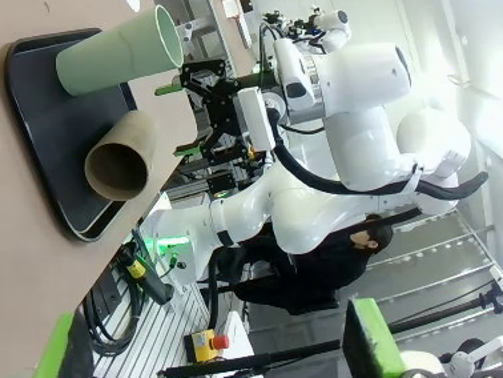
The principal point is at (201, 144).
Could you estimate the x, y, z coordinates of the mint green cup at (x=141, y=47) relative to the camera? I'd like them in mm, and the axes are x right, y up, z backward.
(-71, 116, -585)
